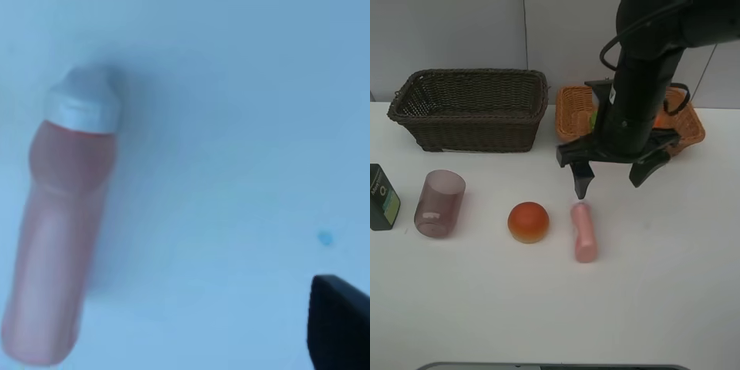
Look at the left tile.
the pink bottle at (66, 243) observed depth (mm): 172
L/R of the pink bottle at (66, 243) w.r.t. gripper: left
